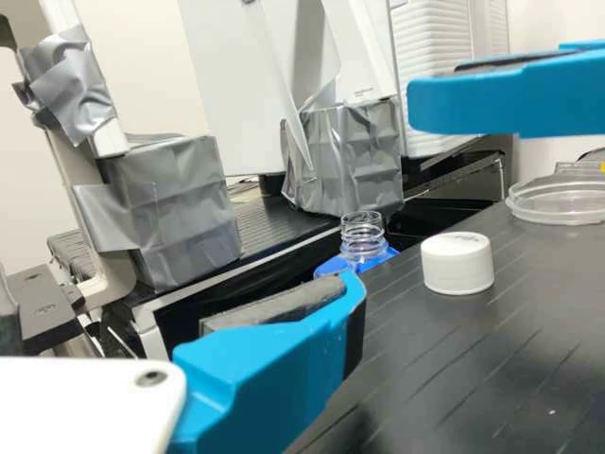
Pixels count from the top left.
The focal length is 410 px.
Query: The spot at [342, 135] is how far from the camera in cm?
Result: 40.7 centimetres.
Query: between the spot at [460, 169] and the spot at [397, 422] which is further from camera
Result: The spot at [460, 169].
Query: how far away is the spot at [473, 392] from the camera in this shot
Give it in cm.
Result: 16.2 centimetres.
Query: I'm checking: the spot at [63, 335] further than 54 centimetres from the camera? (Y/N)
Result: N.
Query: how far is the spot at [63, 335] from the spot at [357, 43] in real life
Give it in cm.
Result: 36.6 centimetres.
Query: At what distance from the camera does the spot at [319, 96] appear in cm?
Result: 49.1 centimetres.
